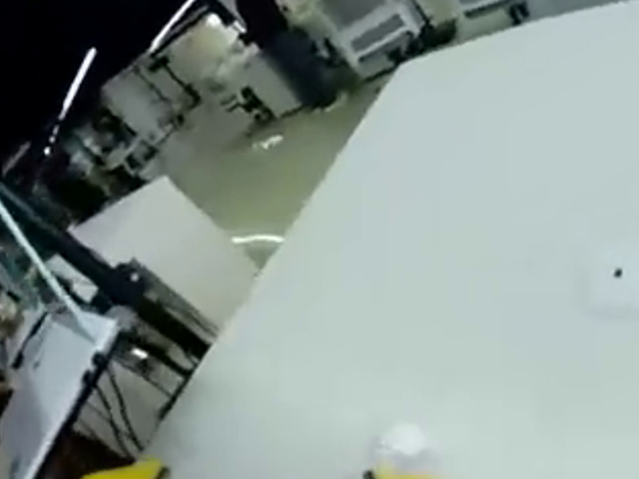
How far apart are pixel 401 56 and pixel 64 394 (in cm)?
275.7

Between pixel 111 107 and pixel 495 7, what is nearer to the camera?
pixel 495 7

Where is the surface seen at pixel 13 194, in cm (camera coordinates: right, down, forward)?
(-40.3, -7.2, 46.4)

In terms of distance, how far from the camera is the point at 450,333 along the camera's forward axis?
34.7cm

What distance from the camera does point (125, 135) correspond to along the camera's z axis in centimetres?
487.2

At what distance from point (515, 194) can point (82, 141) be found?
5.454 meters

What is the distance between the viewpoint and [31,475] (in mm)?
330

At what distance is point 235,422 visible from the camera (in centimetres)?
42.5

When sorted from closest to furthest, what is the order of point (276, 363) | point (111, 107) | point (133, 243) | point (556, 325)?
point (556, 325) → point (276, 363) → point (133, 243) → point (111, 107)

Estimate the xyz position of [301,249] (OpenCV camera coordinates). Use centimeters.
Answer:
(-2.6, 1.4, 60.6)

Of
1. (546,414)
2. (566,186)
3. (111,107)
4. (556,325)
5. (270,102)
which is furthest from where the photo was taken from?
(111,107)

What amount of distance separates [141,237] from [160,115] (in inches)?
150.36

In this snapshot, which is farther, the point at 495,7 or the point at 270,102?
the point at 270,102

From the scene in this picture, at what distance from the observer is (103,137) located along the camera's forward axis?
4.810 meters

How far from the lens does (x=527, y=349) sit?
0.289 m

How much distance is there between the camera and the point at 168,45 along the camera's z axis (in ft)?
15.790

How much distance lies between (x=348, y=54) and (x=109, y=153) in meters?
3.628

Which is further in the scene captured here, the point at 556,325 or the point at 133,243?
the point at 133,243

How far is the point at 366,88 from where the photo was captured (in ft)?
10.906

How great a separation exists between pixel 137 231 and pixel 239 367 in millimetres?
1470

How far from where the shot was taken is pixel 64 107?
4.496 m

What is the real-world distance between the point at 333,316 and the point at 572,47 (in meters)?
0.537

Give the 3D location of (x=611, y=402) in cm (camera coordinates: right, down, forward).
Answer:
(19.6, 9.8, 21.7)
